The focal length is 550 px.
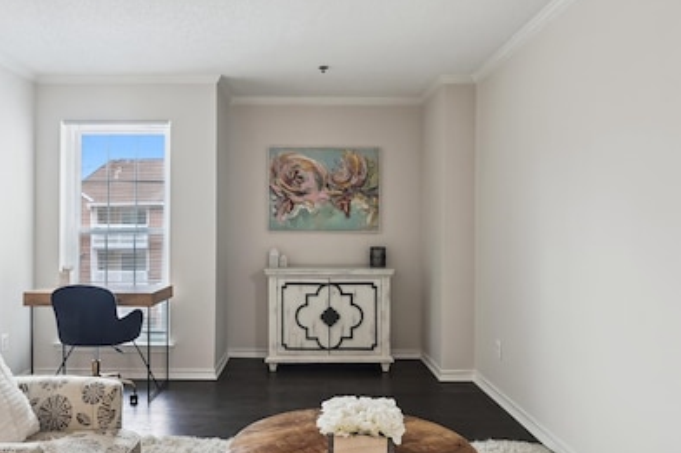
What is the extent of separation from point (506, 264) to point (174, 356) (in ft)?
8.46

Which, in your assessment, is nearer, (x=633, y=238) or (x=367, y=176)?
(x=633, y=238)

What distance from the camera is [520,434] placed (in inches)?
126

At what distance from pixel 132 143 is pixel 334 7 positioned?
2.28m

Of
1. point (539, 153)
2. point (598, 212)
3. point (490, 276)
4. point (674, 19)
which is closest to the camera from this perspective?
point (674, 19)

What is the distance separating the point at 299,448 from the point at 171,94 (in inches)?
131

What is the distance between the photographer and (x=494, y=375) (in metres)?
3.97

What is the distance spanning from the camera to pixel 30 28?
10.4 ft

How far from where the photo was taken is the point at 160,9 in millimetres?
2964

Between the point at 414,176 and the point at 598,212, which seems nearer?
the point at 598,212

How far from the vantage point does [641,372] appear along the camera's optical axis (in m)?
2.27

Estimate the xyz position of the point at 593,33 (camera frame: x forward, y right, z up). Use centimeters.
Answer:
(267, 115, 89)

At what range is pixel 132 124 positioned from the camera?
432 cm

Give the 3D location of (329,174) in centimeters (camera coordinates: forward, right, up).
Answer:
(503, -12, 47)

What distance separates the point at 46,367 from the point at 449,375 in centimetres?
320

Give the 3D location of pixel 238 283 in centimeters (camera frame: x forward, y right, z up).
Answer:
(497, -95, -53)

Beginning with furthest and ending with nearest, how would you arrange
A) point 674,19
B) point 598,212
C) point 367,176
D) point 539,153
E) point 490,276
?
point 367,176
point 490,276
point 539,153
point 598,212
point 674,19

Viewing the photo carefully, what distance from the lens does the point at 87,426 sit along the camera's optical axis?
192cm

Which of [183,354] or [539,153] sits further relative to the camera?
[183,354]

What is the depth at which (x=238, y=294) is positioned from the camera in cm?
497

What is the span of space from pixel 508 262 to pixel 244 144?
100 inches

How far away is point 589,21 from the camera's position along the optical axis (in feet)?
8.88

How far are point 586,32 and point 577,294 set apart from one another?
1.25m
